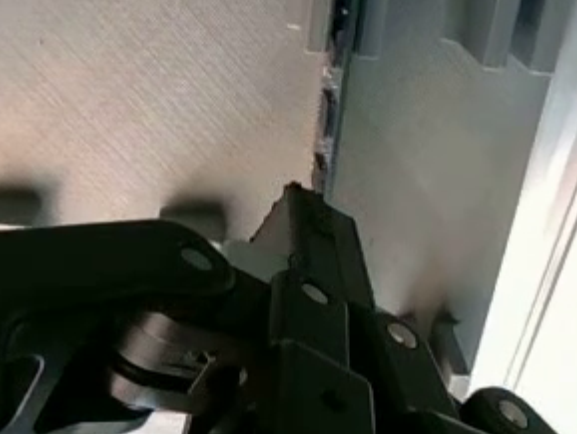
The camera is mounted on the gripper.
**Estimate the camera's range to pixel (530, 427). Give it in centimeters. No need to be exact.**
12 cm.

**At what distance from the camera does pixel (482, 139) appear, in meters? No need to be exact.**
0.20 m.

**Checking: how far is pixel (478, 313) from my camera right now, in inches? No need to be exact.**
9 in.

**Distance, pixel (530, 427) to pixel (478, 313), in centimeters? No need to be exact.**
10 cm.

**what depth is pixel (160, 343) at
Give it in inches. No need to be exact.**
4 in.

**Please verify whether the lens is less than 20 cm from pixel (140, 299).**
Yes.

